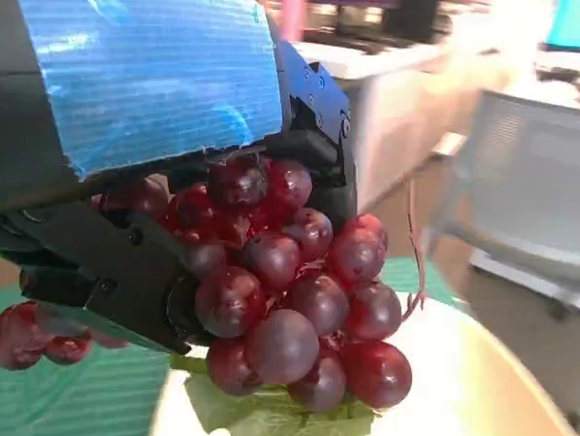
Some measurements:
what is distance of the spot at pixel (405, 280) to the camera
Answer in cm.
42.1
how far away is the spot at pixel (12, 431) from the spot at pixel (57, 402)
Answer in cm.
2.8
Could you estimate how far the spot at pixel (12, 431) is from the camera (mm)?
253
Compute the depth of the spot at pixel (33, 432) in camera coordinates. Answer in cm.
25.4
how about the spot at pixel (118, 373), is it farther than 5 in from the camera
yes
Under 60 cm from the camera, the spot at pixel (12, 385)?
yes
